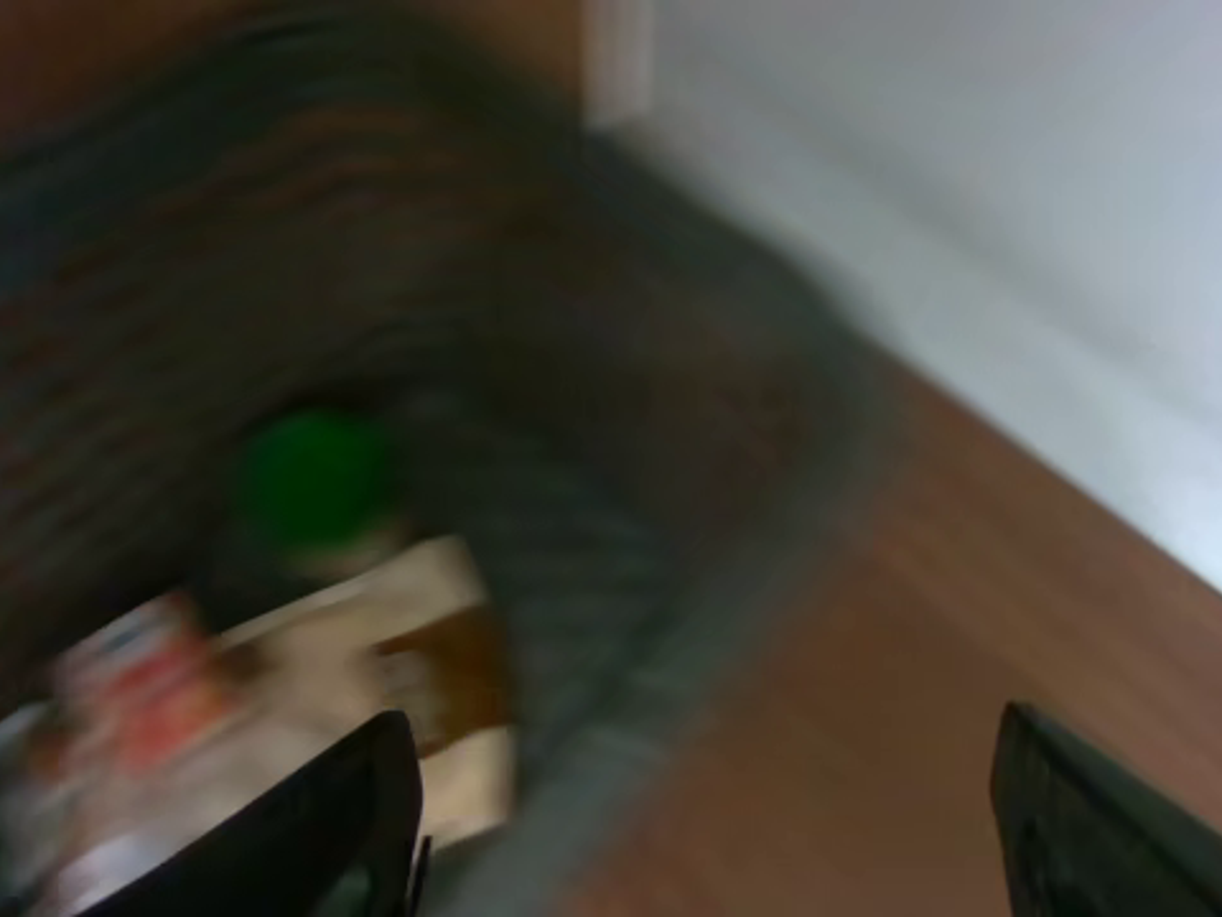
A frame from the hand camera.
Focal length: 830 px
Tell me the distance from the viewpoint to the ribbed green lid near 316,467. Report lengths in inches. 16.2 inches.
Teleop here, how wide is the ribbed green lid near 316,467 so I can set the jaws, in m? My estimate is 0.071 meters.
